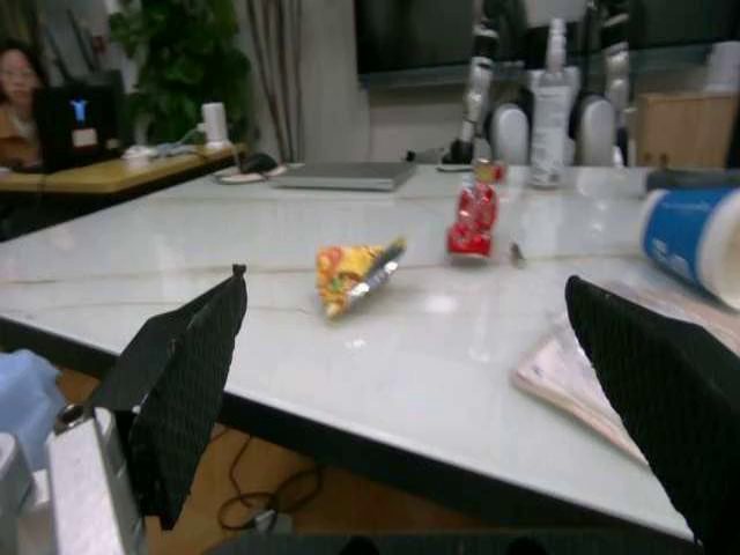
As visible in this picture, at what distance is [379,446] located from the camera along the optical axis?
0.258 metres

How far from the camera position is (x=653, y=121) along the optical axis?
5.928 feet

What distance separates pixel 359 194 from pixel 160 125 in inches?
94.63

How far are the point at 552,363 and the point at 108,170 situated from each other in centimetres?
178.6

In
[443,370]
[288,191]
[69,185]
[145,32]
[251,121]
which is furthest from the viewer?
[251,121]

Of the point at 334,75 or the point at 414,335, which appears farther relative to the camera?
the point at 334,75

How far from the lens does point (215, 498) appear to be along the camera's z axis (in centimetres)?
124.0

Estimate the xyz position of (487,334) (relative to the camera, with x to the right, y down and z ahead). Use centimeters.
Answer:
(10.9, 3.7, 34.2)

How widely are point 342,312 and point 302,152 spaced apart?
2544 millimetres

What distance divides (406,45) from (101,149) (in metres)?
1.717

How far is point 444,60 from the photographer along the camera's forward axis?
2.256 m

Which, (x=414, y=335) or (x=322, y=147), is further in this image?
(x=322, y=147)

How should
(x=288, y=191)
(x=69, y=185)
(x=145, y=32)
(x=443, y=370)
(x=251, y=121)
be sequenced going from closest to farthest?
(x=443, y=370), (x=288, y=191), (x=69, y=185), (x=145, y=32), (x=251, y=121)

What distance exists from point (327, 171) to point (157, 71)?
2.251 metres

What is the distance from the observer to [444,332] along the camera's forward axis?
0.352 metres

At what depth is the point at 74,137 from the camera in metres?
1.606

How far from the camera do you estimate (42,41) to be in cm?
292.6

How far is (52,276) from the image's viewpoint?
548 millimetres

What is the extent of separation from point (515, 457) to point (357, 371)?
0.433 feet

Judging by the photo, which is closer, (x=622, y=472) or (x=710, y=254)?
(x=622, y=472)

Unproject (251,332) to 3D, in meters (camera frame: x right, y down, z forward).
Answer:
(-0.117, 0.039, 0.378)

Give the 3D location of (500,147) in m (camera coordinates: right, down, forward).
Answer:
(0.347, -0.261, 0.979)

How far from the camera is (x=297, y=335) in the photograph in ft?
1.204
